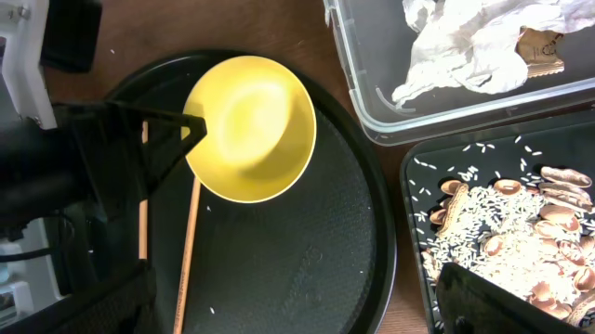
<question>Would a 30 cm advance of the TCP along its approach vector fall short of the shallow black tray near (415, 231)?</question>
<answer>No.</answer>
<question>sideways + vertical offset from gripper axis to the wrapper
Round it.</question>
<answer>17 cm to the right / 6 cm up.</answer>
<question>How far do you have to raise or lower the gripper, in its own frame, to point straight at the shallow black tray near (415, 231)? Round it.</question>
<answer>9 cm down.</answer>
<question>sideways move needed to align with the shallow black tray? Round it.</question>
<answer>10 cm to the right.</answer>
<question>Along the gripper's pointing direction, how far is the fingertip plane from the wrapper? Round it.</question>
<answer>16 cm.</answer>
